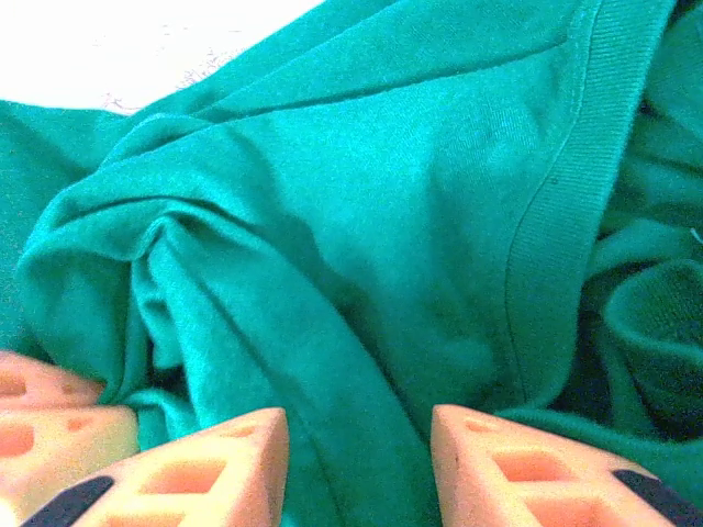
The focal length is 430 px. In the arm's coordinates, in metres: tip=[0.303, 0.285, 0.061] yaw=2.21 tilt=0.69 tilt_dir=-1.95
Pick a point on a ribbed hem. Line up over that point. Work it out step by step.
Ribbed hem: pixel (618, 33)
Where the gripper would land: (367, 422)
Gap right in the image ≈ 0.059 m
Gap up in the image ≈ 0.084 m
Image right, in the arm's axes = (cos(yaw), sin(yaw)) = (cos(2.21), sin(2.21)) = (-0.597, 0.803)
Image up, in the arm's axes = (-sin(yaw), cos(yaw)) = (-0.803, -0.597)
Move = gap right * image right + gap up * image up = 0.059 * (-0.597, 0.803) + 0.084 * (-0.803, -0.597) = (-0.103, -0.003) m
Target = tip + move = (0.303, 0.285) + (-0.103, -0.003) = (0.200, 0.282) m
Distance to move = sqrt((-0.103)^2 + (-0.003)^2) = 0.103 m
Lined up to begin with (within 0.02 m)? 0.103 >= 0.02, so no
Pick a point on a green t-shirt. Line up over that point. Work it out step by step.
Green t-shirt: pixel (421, 203)
Where the gripper would land: (367, 422)
Gap right in the image ≈ 0.014 m
Gap up in the image ≈ 0.051 m
Image right, in the arm's axes = (cos(yaw), sin(yaw)) = (cos(2.21), sin(2.21)) = (-0.597, 0.803)
Image up, in the arm's axes = (-sin(yaw), cos(yaw)) = (-0.803, -0.597)
Move = gap right * image right + gap up * image up = 0.014 * (-0.597, 0.803) + 0.051 * (-0.803, -0.597) = (-0.049, -0.019) m
Target = tip + move = (0.303, 0.285) + (-0.049, -0.019) = (0.254, 0.266) m
Distance to move = sqrt((-0.049)^2 + (-0.019)^2) = 0.053 m
Lined up to begin with (within 0.02 m)? 0.053 >= 0.02, so no
